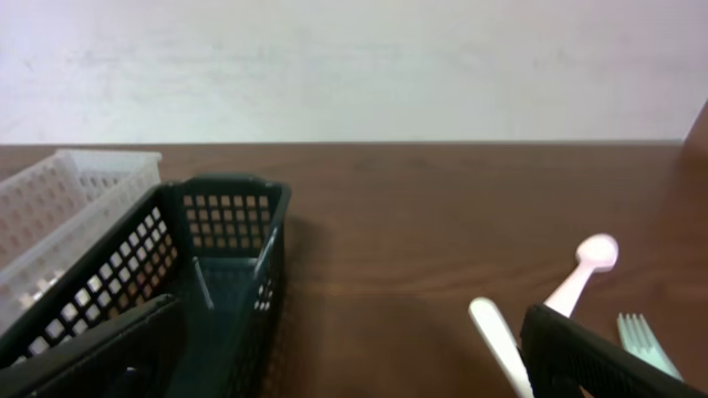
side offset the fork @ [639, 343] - 22.1 centimetres right
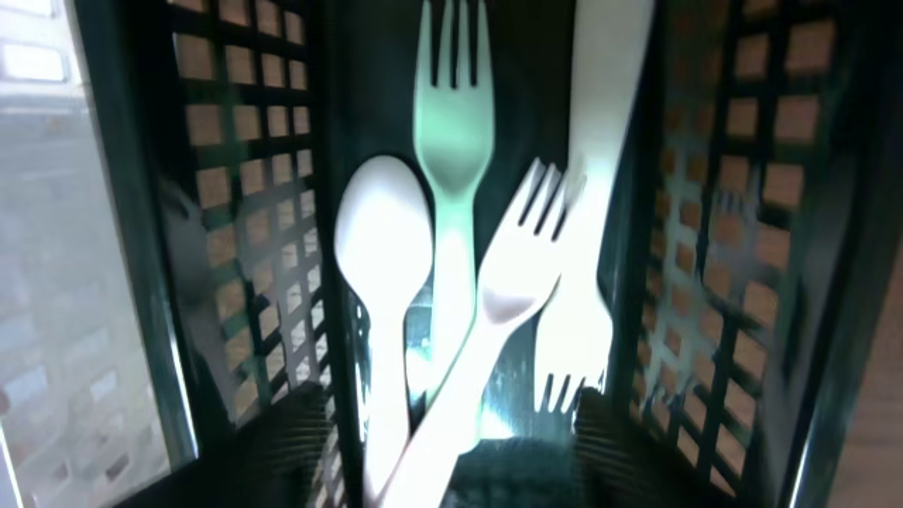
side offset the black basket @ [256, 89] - 4.5 centimetres left
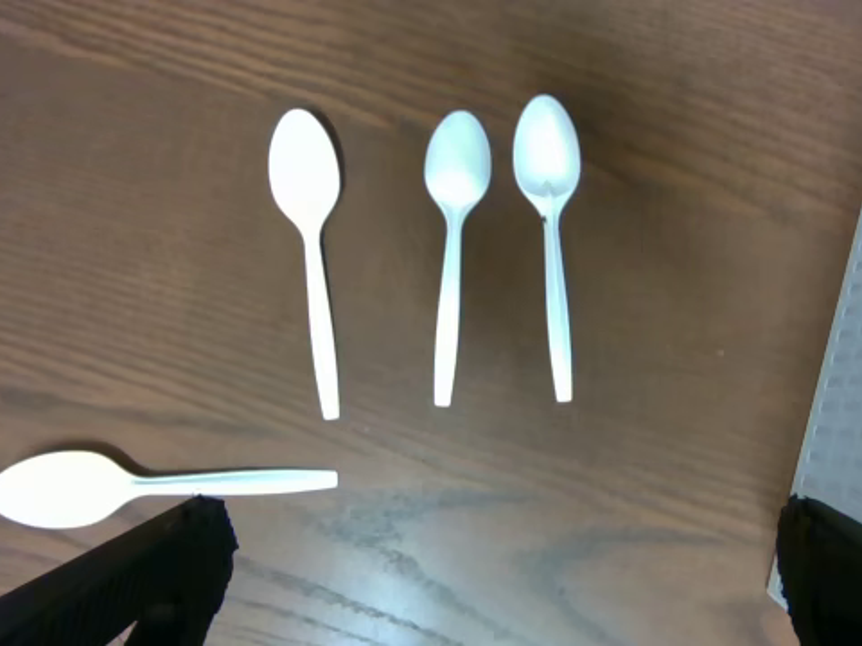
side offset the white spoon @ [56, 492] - 22.9 centimetres left
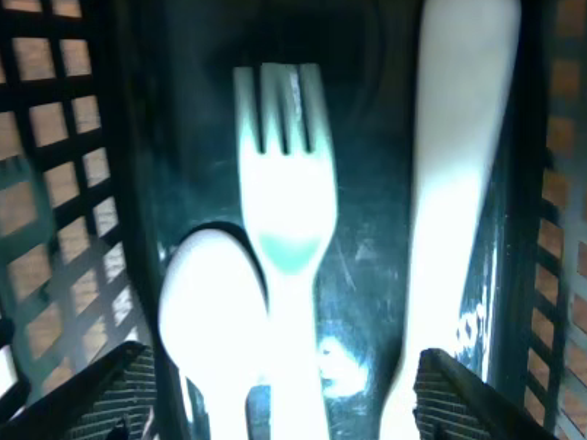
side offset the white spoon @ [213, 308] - 1.9 centimetres left
